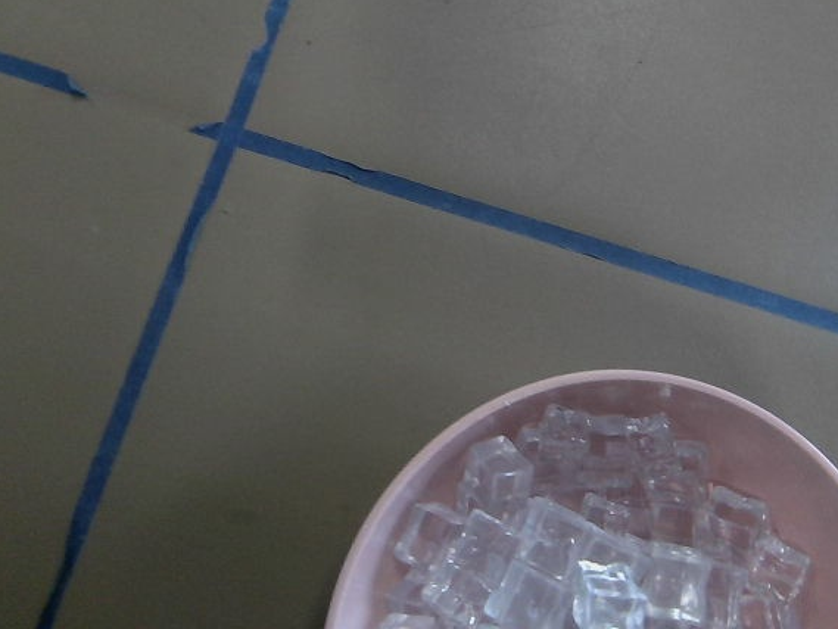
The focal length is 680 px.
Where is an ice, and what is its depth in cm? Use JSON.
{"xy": [607, 595], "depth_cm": 26.5}
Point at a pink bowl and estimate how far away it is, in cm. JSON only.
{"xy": [762, 455], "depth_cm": 26.5}
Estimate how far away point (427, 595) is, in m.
0.269
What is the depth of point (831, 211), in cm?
35.2
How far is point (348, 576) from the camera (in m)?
0.226
